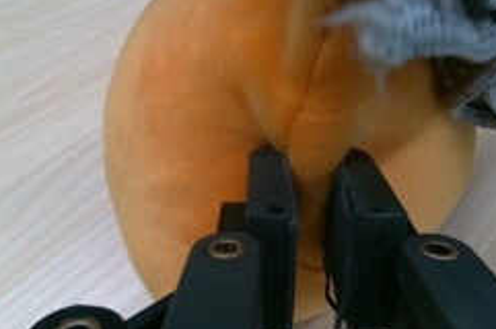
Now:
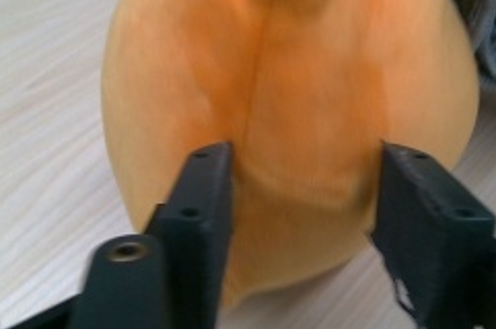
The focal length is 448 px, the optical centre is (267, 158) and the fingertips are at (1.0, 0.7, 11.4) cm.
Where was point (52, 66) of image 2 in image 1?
[47, 79]
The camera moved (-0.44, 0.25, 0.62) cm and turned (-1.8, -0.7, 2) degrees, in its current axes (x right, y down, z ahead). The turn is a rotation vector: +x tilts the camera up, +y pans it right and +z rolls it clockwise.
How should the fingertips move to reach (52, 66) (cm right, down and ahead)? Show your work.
Match in image 1: (47, 79)
Lens distortion: small
With the camera's turn undone = (47, 79) rotated by (1.8, 0.7, -2) degrees = (50, 73)
Parallax in y = 73 - 66 = 7 px, too small to triangulate
Estimated depth: about 26.9 cm
Right of the camera = (x - centre x) * depth / focal length = (52 - 267) * 26.9 / 448 = -12.9 cm
Down from the camera = (y - centre y) * depth / focal length = (66 - 158) * 26.9 / 448 = -5.5 cm
From the fingertips = (right, down, depth) - fingertips = (-12.9, -5.5, 26.9) - (1.0, 0.7, 11.4) = (-13.9, -6.2, 15.5) cm
Between the fingers? no
